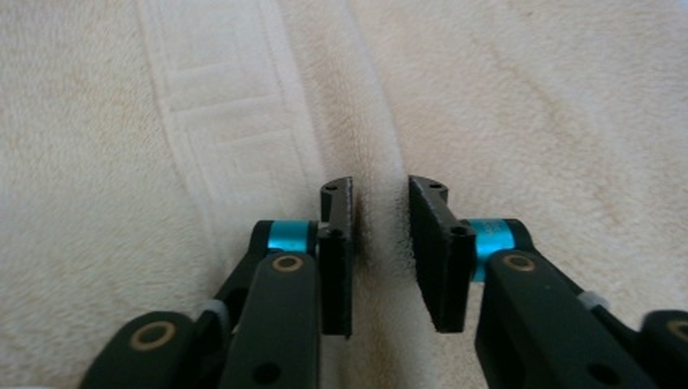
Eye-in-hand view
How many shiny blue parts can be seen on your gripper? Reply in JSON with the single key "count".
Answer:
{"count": 2}
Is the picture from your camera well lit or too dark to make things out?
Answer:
It is lit well enough to make things out, with soft, even light.
How far is point (411, 201) located from the raised towel at pixel (526, 104)?
Answer:
Around 8.6 cm.
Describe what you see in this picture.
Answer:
Two black gripper jaws with shiny blue parts are on either side of a raised fold in a cream-coloured, fluffy fabric that looks like a towel.
